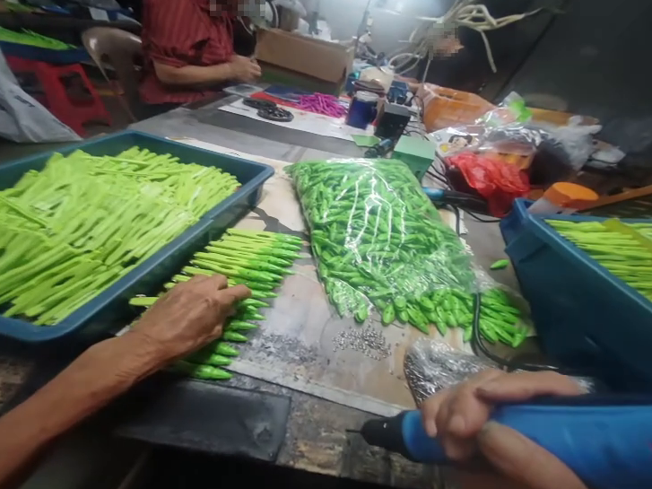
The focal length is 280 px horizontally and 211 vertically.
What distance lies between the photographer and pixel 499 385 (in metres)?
0.137

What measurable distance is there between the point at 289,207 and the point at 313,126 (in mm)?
612

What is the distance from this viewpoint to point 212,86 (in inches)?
44.52

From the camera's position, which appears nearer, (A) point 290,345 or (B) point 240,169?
(A) point 290,345

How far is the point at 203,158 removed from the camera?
0.513 m

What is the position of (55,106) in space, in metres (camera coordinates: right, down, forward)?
(-1.570, -1.063, 1.614)

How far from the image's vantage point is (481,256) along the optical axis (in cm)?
52.8

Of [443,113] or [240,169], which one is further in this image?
[443,113]

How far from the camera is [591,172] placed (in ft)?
7.047

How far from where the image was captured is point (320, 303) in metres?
0.360

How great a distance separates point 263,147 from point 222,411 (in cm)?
74.6

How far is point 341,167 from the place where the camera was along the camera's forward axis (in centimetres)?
52.0

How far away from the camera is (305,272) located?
40.1 centimetres

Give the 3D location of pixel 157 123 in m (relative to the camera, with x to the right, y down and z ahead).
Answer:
(-0.431, -0.408, 0.717)

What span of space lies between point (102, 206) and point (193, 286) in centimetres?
20.1

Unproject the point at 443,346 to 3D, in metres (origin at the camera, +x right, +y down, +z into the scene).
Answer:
(0.129, 0.151, 0.313)

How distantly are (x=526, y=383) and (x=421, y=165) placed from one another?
621 mm

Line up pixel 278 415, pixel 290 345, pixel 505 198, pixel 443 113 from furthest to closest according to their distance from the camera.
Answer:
pixel 443 113
pixel 505 198
pixel 290 345
pixel 278 415

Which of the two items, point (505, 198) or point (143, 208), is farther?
point (505, 198)

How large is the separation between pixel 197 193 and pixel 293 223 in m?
0.163

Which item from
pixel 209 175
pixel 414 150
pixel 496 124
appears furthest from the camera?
pixel 496 124

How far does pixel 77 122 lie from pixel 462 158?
2.150 meters

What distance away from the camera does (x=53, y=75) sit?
144.6cm
